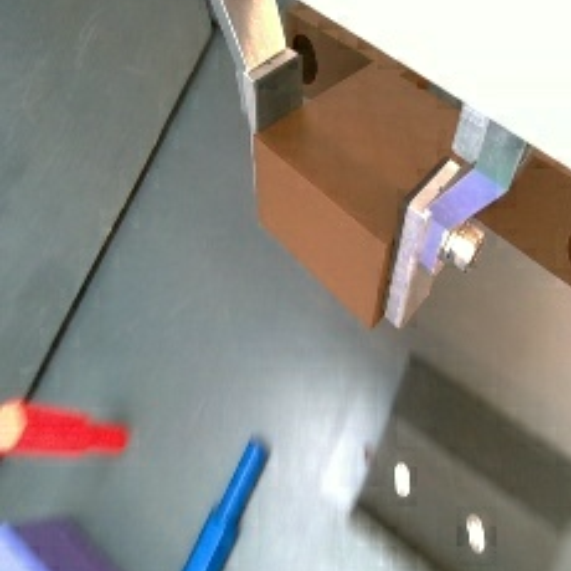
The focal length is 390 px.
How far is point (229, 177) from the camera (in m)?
0.348
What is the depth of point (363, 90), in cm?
16.9
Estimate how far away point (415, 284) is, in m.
0.126
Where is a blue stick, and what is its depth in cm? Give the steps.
Location: (219, 525)
Edge pixels: (205, 524), (237, 538)
Span in the image = √((237 - 205)² + (538 - 524)²) = 35 px
Real span ≈ 2.3 cm
Distance from the camera = focal length · real span / span in the image = 390 · 2.3 / 35 = 25.6 cm
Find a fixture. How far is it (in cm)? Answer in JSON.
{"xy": [487, 500], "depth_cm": 25.1}
